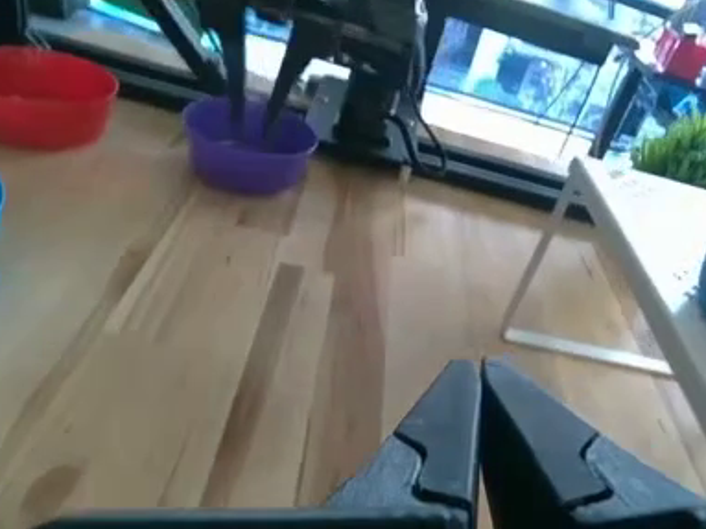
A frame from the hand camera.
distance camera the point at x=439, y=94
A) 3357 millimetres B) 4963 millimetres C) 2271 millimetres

A

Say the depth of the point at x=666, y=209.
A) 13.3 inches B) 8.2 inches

A

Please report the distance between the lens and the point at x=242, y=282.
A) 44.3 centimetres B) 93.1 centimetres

A

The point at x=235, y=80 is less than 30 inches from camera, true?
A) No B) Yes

B

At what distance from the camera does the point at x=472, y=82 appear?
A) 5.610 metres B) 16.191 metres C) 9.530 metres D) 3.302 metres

D

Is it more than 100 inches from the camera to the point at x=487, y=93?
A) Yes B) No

A

